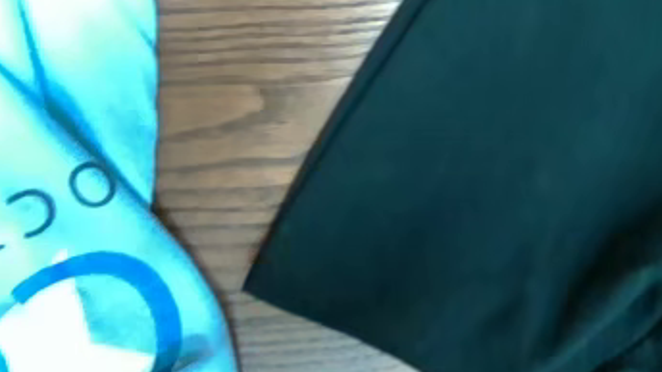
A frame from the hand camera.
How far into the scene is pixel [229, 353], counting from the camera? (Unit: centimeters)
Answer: 23
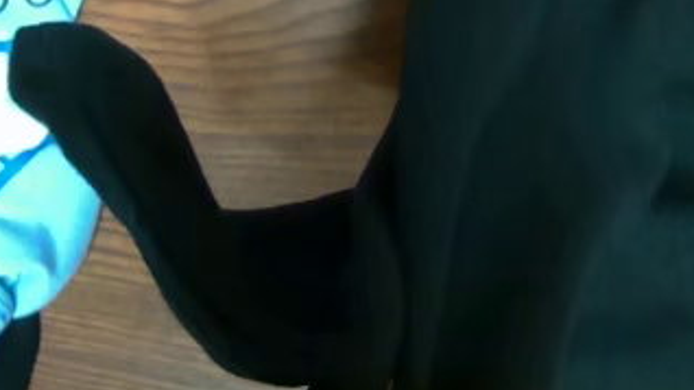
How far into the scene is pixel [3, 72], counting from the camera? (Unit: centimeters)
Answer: 31
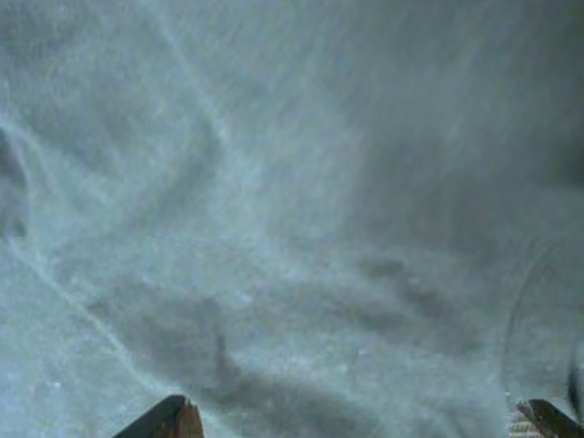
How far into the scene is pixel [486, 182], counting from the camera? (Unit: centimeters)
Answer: 16
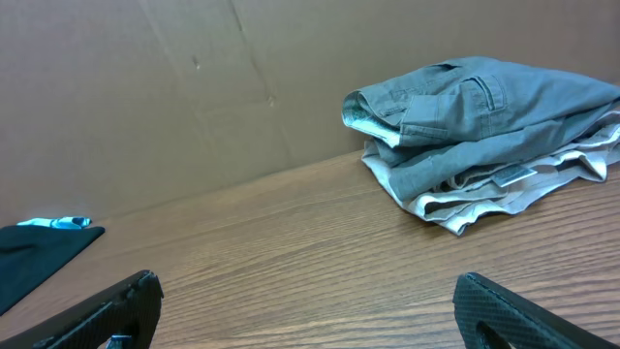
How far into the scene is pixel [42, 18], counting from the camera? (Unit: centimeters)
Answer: 53
